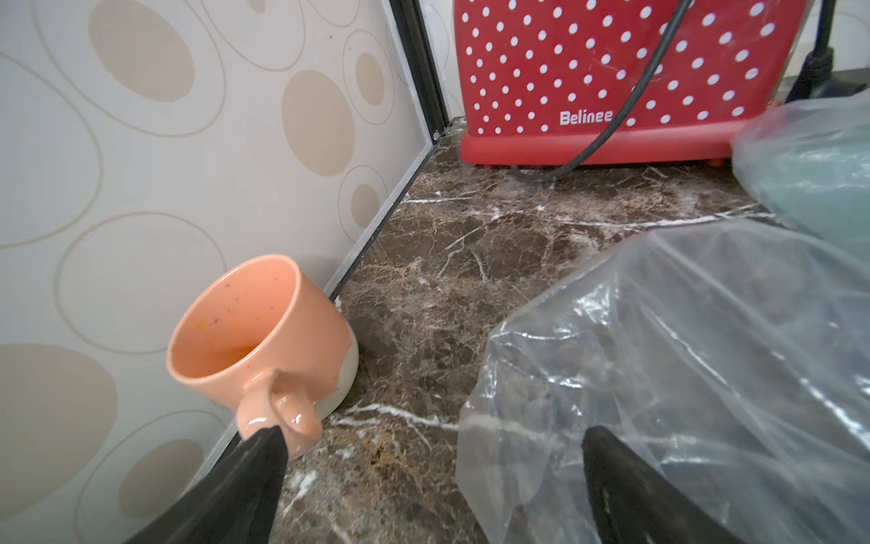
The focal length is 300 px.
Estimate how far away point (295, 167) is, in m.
0.334
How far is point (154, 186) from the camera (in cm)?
23.4
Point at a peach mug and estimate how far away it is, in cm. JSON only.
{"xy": [264, 350], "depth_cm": 16.3}
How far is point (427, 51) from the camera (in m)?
0.463
